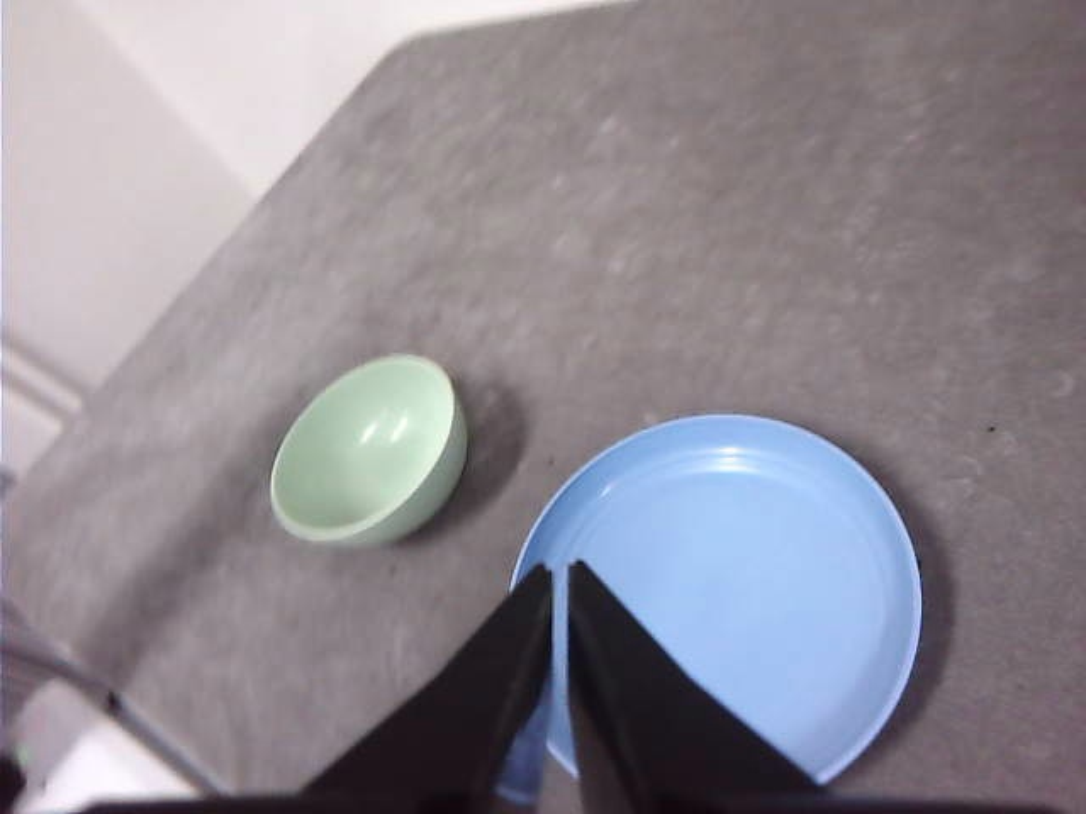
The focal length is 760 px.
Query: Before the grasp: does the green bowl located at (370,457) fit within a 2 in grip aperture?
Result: no
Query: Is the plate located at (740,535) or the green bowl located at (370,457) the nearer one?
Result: Should be the plate.
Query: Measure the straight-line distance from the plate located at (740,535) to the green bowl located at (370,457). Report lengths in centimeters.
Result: Somewhere around 27.7 cm.
